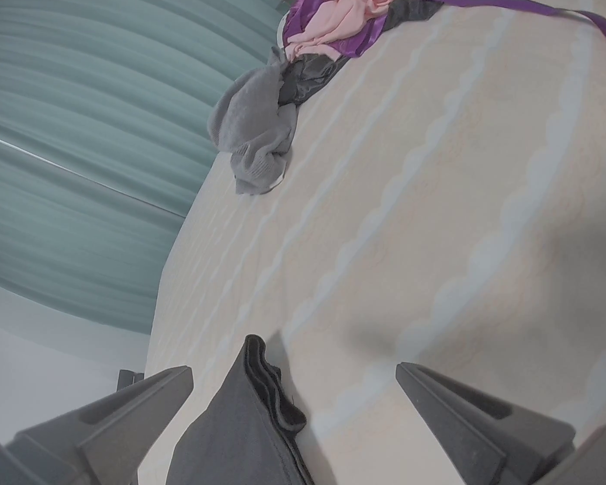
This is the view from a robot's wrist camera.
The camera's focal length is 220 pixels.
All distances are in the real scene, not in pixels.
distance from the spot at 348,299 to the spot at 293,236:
3.9 inches
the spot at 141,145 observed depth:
47.1 inches
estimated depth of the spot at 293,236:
9.0 inches
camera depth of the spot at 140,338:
80.2 inches
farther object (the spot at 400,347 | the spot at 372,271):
the spot at 372,271
